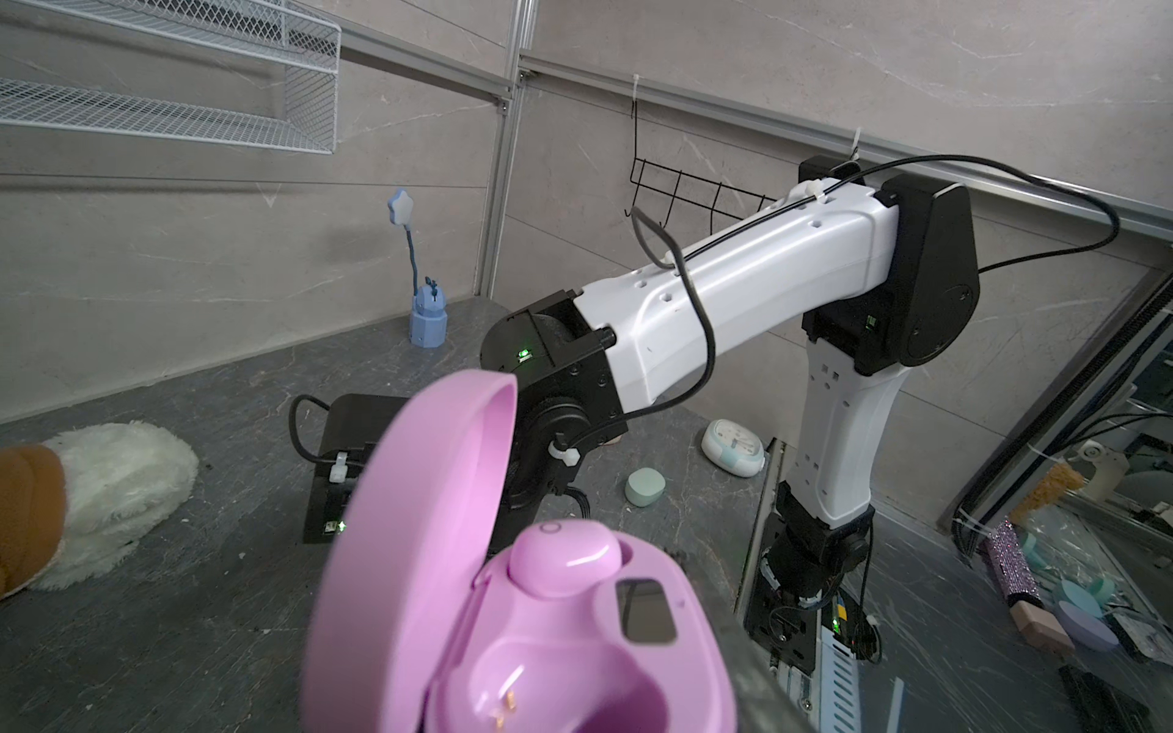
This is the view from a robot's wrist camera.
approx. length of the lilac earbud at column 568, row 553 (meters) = 0.021
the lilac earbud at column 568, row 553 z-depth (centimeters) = 7.4
